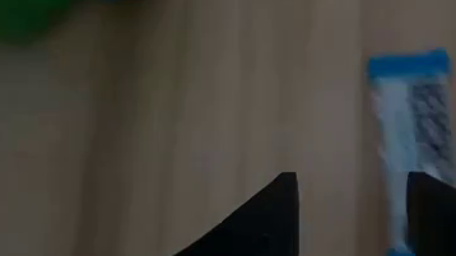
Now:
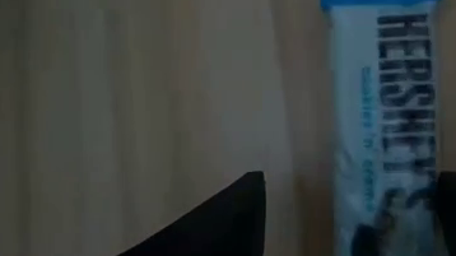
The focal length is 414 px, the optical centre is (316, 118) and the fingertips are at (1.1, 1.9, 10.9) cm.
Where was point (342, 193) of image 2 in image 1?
[394, 201]
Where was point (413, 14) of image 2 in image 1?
[431, 84]
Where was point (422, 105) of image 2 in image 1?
[443, 140]
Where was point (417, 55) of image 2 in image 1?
[438, 110]
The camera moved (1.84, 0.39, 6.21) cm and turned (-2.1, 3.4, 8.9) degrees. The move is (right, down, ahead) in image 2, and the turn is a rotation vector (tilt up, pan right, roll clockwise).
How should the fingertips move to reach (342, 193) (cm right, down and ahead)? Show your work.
Same point in image 1: (394, 201)
Lens distortion: small
With the camera's turn undone = (394, 201) rotated by (2.1, -3.4, -8.9) degrees = (379, 174)
Parallax in x = 379 − 342 = 37 px
Pixels from centre = 379 − 316 = 63 px
Depth = (focal length × move right − pixels from centre × move ahead) / parallax = (414 × 1.84 − 63 × 6.21) / 37 = (761.76 − 391.23) / 37 = 370.53 / 37 = 10.0 cm
Right of the camera = (x − centre x) × depth / focal length = (342 − 316) × 10.0 / 414 = 0.6 cm
Down from the camera = (y − centre y) × depth / focal length = (193 − 118) × 10.0 / 414 = 1.8 cm
From the fingertips = (right, down, depth) − fingertips = (0.6, 1.8, 10.0) − (1.1, 1.9, 10.9) = (-0.5, -0.1, -0.9) cm
Between the fingers? yes
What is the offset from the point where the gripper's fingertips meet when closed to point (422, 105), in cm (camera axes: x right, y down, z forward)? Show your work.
Same point in image 1: (443, 140)
Lens distortion: small
With the camera's turn undone = (443, 140) rotated by (2.1, -3.4, -8.9) degrees = (417, 107)
Parallax in x = 417 − 422 = -5 px, too small to triangulate
Depth by eye ≈ 10.8 cm
Right of the camera = (x − centre x) × depth / focal length = (422 − 316) × 10.8 / 414 = 2.8 cm
Down from the camera = (y − centre y) × depth / focal length = (105 − 118) × 10.8 / 414 = -0.3 cm
From the fingertips = (right, down, depth) − fingertips = (2.8, -0.3, 10.8) − (1.1, 1.9, 10.9) = (1.7, -2.2, -0.1) cm
Between the fingers? no
